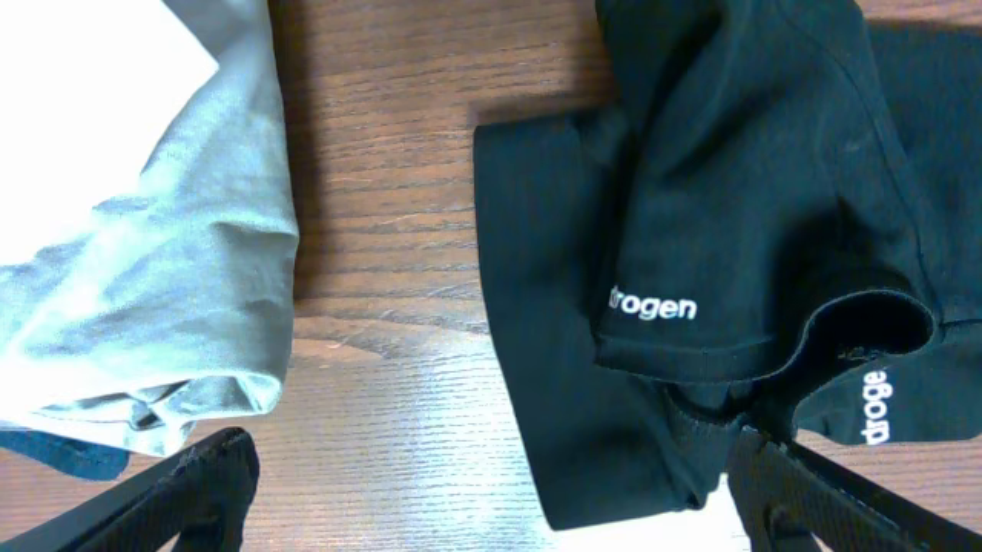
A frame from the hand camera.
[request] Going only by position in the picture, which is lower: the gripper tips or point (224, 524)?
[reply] point (224, 524)
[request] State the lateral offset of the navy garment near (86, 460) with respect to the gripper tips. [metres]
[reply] 0.206 left
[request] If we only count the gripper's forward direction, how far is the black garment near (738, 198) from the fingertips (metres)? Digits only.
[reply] 0.111
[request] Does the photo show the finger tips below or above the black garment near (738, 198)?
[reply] below
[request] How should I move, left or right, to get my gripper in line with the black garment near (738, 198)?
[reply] right
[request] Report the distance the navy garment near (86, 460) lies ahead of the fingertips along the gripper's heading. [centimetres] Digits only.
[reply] 11.1
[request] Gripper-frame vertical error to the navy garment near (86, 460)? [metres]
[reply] 0.121 down
